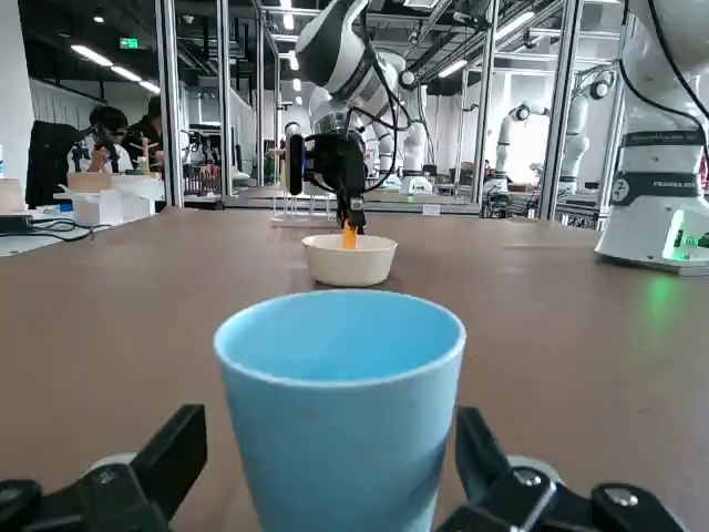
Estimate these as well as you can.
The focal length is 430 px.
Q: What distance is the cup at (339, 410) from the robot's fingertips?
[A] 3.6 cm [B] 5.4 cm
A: B
